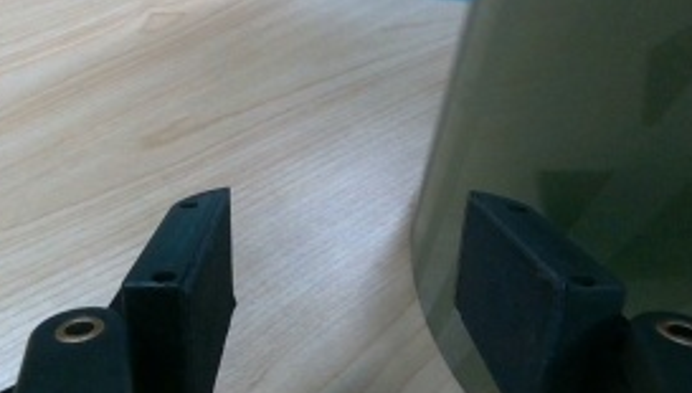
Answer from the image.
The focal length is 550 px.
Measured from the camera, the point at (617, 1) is 4 inches away.
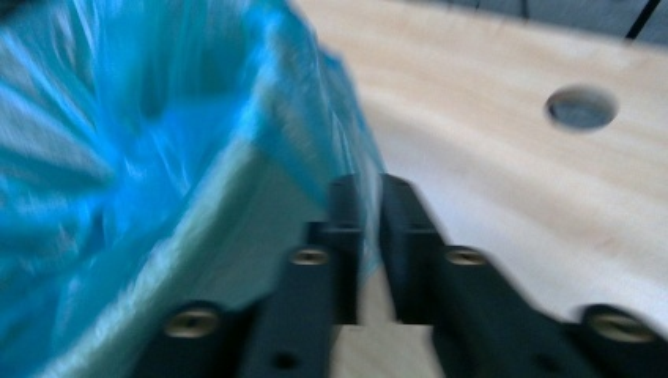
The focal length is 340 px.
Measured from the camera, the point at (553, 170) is 10 inches away.
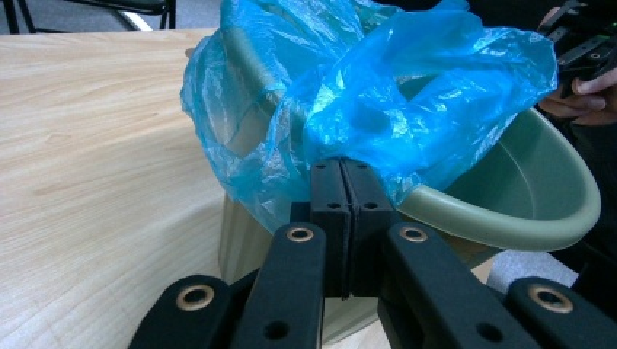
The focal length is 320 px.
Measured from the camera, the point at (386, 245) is 3 inches away.
